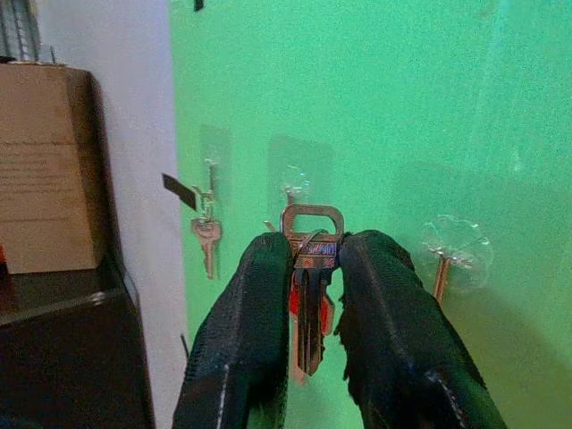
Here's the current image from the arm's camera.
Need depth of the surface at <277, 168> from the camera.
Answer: 17.6 centimetres
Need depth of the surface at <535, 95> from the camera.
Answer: 8.0 centimetres
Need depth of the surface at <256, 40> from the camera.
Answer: 17.7 centimetres
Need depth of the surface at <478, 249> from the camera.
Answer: 9.5 centimetres
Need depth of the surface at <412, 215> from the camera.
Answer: 11.1 centimetres
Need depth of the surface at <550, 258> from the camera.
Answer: 8.2 centimetres
